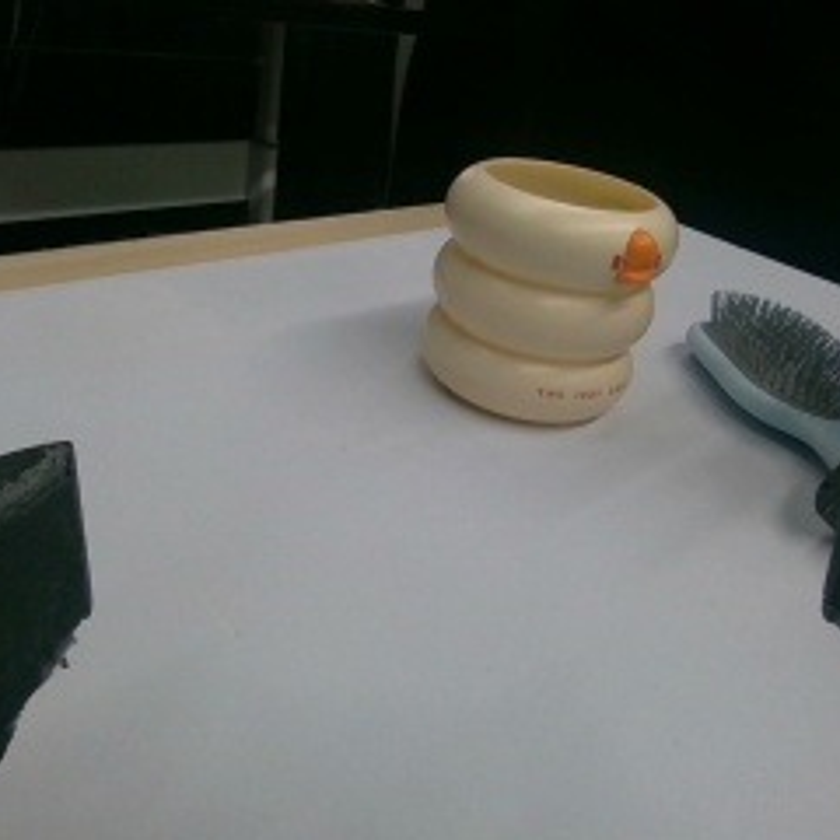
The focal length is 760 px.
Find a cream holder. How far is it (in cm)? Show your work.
Position in the image: (551, 260)
Edge pixels: (437, 265), (647, 318)
Size in the image = sqrt((647 - 437)^2 + (318 - 265)^2) = 217 px
Real size ≈ 9.5 cm
Distance = focal length * real size / size in the image = 760 * 9.5 / 217 = 33.3 cm
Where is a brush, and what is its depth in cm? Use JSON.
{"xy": [789, 372], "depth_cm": 37.5}
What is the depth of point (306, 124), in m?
2.092
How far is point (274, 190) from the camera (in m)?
2.094
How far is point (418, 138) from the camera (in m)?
1.707
